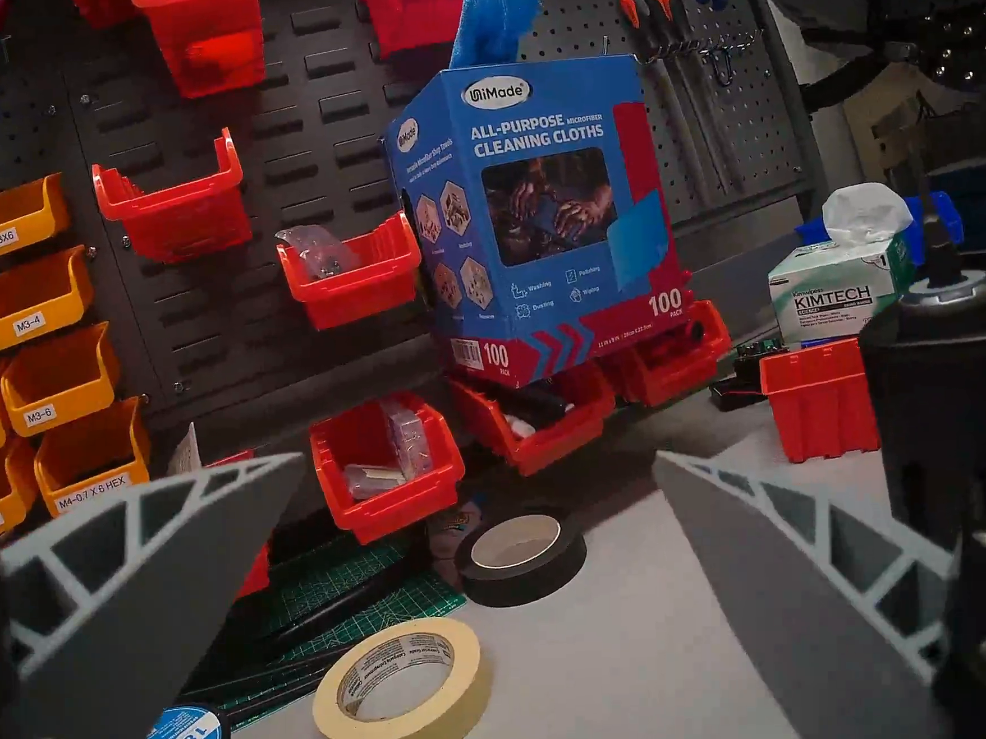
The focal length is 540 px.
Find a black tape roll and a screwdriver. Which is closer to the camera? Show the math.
Black tape roll: at (519, 565), depth ≈ 41.7 cm
Screwdriver: at (649, 51), depth ≈ 69.4 cm
Compare the depths: 41.7 < 69.4
Closer to the camera: black tape roll
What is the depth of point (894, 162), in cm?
97.3
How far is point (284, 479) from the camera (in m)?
0.100
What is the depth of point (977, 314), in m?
0.131
